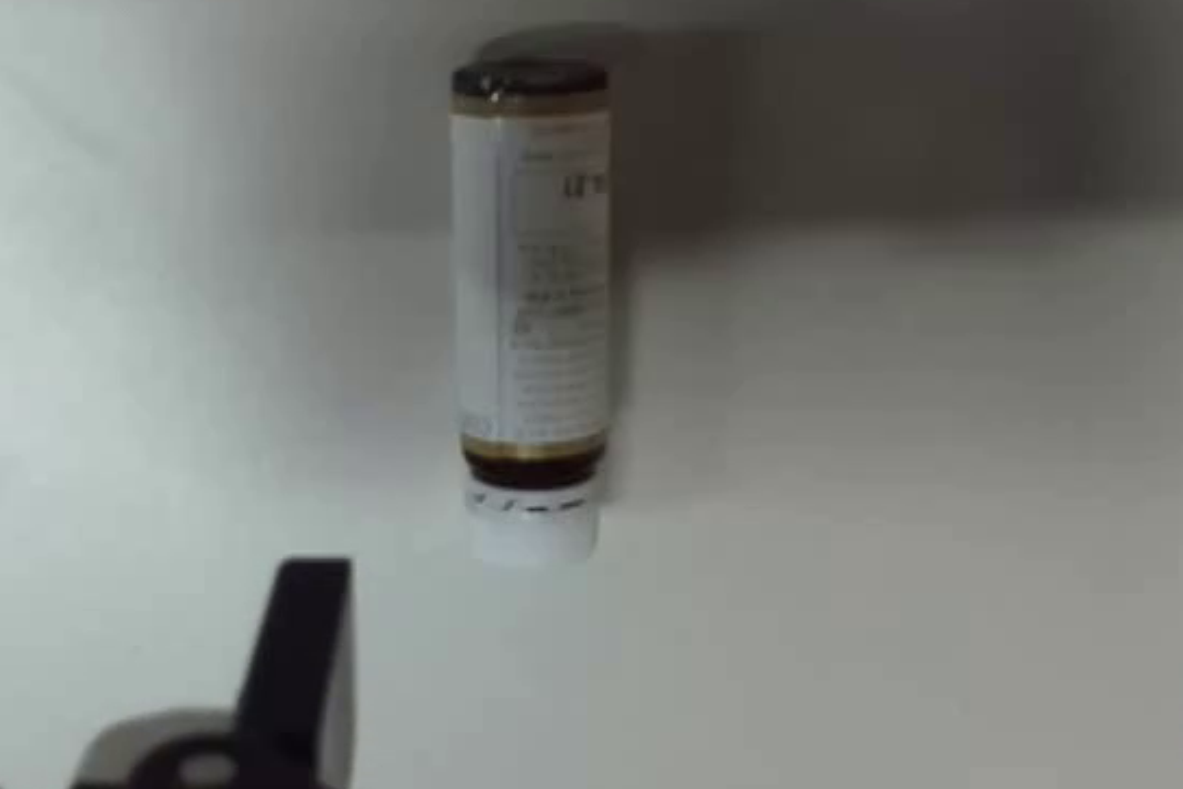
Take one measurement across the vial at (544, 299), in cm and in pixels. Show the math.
Actual size ≈ 2.5 cm
Edge pixels: (456, 301), (617, 298)
Size in the image = √((617 − 456)² + (301 − 298)²) = 161 px
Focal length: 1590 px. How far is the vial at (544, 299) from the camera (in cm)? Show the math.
Distance from the camera = focal length × actual size / size in the image = 1590 × 2.5 / 161 = 24.7 cm
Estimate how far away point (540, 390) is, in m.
0.25
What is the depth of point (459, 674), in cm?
27.9
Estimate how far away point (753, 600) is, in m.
0.28
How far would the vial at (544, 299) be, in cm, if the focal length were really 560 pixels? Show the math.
Distance from the camera = focal length × actual size / size in the image = 560 × 2.5 / 161 = 8.7 cm
